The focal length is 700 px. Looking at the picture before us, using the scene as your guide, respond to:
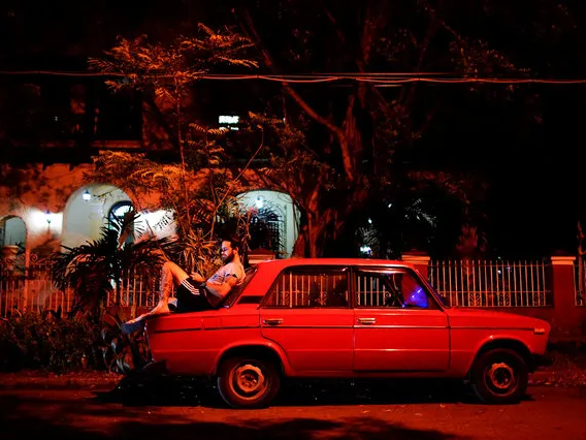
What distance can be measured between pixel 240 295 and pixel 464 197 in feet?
26.6

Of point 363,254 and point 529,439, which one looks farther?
point 363,254

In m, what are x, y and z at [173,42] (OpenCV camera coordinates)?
(-2.22, -3.30, 13.03)

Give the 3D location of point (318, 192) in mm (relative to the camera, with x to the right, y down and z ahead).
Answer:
(563, -608, 15553)

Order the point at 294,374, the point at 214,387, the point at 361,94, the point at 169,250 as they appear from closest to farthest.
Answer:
the point at 294,374 → the point at 214,387 → the point at 169,250 → the point at 361,94

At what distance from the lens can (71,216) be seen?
18350mm

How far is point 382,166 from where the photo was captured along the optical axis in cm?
1460

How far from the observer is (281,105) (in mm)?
15978

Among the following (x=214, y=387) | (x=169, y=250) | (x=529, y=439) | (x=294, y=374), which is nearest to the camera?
(x=529, y=439)

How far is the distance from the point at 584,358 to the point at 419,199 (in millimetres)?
5304

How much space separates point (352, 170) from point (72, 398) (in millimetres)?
8157

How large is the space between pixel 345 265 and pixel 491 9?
8440 mm

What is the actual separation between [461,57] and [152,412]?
28.9 feet

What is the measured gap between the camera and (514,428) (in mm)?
6902

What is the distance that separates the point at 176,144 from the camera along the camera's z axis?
1640 cm

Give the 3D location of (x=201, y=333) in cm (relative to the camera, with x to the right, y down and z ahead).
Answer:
(-101, 125, 771)

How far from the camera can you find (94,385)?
10394 millimetres

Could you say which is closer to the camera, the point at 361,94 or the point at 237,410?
the point at 237,410

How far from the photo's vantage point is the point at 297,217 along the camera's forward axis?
1764cm

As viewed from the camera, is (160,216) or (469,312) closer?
(469,312)

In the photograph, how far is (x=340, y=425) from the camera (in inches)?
279

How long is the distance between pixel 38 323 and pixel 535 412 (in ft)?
25.2

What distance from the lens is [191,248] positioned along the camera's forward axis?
12.0 meters
